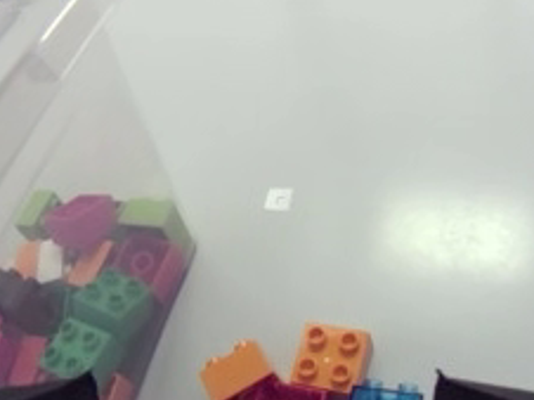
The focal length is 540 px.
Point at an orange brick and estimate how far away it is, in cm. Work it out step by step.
Location: (329, 363)
Edges: (298, 350), (368, 365)
Size in pixels = sqrt((368 - 298)^2 + (365 - 350)^2) = 72 px
Physical size: about 3.3 cm
Distance from the camera = focal length * physical size / size in pixels = 540 * 3.3 / 72 = 24.8 cm
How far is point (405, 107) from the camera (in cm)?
33.7
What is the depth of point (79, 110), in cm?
20.0
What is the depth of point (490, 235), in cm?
27.3
